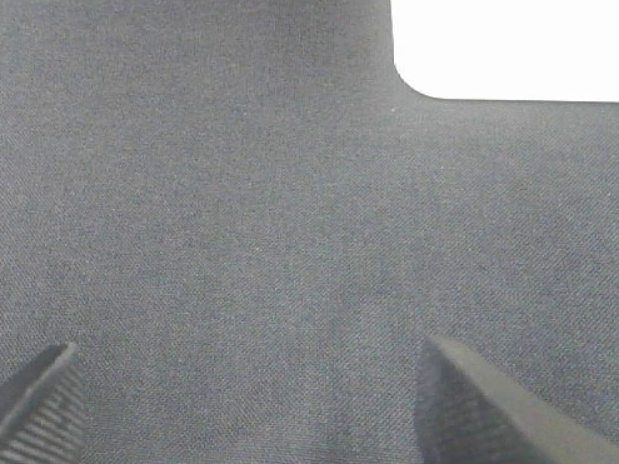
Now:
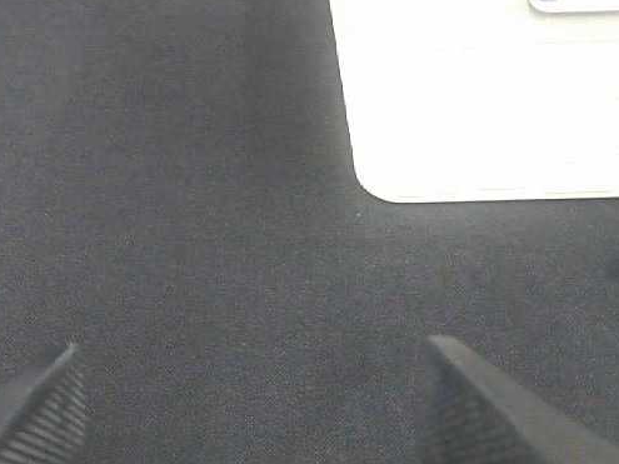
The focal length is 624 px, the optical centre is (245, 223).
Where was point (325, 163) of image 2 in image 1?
[361, 46]
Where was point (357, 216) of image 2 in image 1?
[391, 112]
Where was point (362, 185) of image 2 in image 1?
[400, 77]
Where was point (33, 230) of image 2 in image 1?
[33, 110]
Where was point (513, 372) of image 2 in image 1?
[545, 295]
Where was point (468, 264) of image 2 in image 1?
[510, 173]
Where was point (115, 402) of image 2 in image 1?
[120, 302]
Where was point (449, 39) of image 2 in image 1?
out of view
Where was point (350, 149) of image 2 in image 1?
[391, 30]
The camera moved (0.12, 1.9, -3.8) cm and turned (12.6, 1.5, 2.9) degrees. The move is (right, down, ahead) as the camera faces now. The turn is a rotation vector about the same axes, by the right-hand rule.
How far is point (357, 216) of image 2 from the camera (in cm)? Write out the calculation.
Match in image 1: (391, 112)
Lens distortion: small
Corrected for the turn = (391, 112) rotated by (-12.6, -1.5, -2.9) degrees = (369, 244)
Disparity in y = 244 - 216 = 28 px
Pixels from centre = 244 - 223 = 21 px
Depth = (focal length * move down - pixels from centre * move ahead) / disparity = (624 * 1.9 - 21 * (-3.8)) / 28 = (1185.6 - (-79.8)) / 28 = 1265.4 / 28 = 45.2 cm
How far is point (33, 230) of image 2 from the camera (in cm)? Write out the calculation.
Match in image 1: (33, 110)
Lens distortion: small
Corrected for the turn = (33, 110) rotated by (-12.6, -1.5, -2.9) degrees = (16, 259)
Disparity in y = 259 - 230 = 29 px
Pixels from centre = 259 - 223 = 36 px
Depth = (focal length * move down - pixels from centre * move ahead) / disparity = (624 * 1.9 - 36 * (-3.8)) / 29 = (1185.6 - (-136.8)) / 29 = 1322.4 / 29 = 45.6 cm
